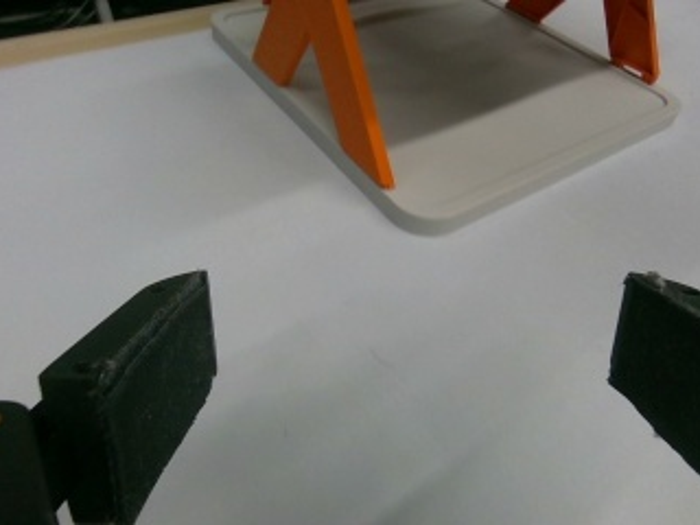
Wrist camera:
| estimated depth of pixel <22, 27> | 68.2 in |
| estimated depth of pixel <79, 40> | 15.0 in |
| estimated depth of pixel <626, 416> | 6.9 in |
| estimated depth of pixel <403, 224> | 9.1 in |
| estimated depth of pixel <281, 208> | 9.4 in |
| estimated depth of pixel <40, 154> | 10.0 in |
